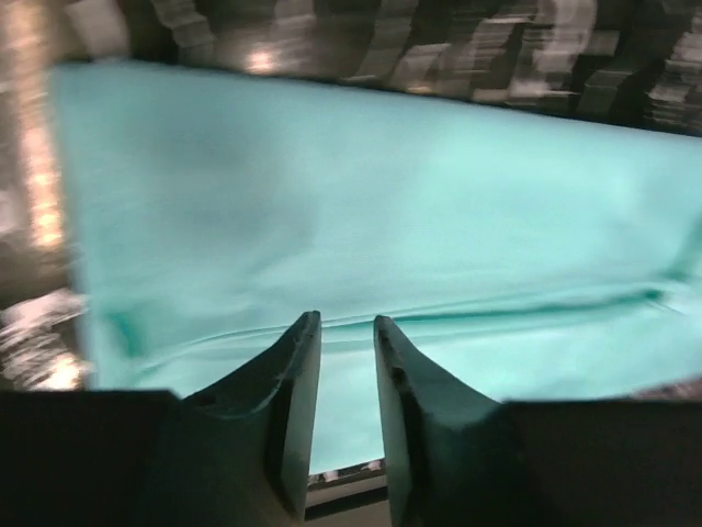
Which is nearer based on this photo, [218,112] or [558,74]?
[218,112]

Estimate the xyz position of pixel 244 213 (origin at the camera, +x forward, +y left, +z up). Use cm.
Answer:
(16.5, 4.2, 2.1)

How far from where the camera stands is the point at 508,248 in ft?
0.757

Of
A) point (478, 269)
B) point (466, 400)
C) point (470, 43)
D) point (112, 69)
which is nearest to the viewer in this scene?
point (466, 400)

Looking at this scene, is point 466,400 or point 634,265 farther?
point 634,265

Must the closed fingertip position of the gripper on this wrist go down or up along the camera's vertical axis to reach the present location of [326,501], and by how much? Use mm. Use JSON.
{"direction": "down", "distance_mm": 149}

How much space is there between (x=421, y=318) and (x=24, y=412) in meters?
0.211

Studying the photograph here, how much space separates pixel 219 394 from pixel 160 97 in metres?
0.102

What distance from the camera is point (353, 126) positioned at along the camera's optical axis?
0.162 m

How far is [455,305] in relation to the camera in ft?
0.783

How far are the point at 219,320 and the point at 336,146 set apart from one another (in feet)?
0.288

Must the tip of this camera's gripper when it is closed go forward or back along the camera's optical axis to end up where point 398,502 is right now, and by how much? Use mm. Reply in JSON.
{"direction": "back", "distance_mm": 50}

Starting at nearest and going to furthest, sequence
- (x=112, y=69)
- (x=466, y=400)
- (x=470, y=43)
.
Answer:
(x=466, y=400)
(x=112, y=69)
(x=470, y=43)

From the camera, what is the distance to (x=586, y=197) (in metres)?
0.233

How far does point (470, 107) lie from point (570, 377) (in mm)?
256

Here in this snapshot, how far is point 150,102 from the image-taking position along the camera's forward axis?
5.26 inches

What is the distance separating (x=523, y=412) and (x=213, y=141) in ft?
0.456

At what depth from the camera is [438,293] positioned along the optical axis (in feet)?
0.749

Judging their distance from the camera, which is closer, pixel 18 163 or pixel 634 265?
pixel 18 163

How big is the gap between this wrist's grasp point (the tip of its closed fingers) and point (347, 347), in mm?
79

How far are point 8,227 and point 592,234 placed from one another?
0.280 meters

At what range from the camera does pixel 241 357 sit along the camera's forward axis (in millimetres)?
200

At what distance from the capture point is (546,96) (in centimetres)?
19.0

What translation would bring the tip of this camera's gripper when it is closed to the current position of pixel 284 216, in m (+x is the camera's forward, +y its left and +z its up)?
(0.023, 0.025, 0.040)

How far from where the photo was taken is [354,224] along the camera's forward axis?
0.608ft

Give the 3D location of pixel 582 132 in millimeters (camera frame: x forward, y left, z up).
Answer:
(209, -113, 67)

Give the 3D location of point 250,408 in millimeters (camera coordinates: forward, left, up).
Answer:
(68, 16, -23)
